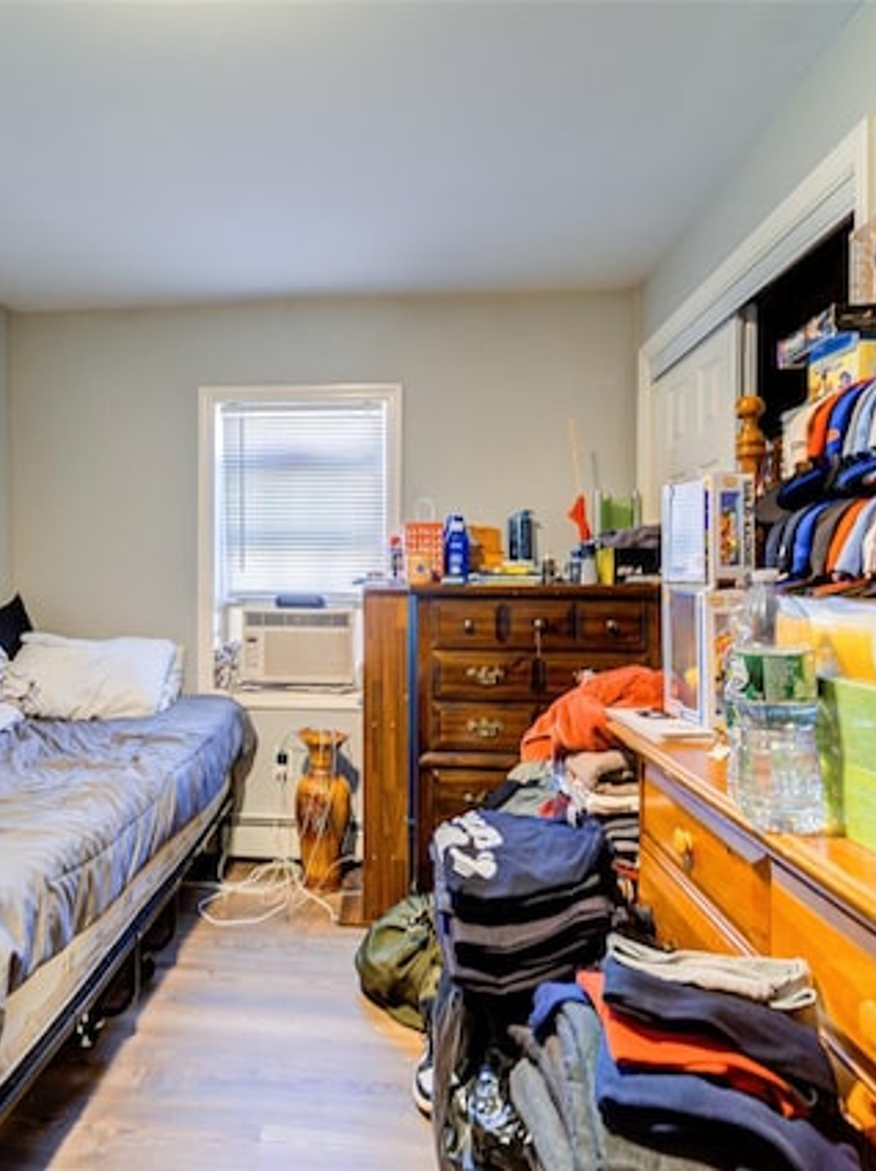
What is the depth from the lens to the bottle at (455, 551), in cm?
248.0
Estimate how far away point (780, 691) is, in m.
0.886
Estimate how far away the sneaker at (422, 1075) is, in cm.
161.2
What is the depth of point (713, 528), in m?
1.357
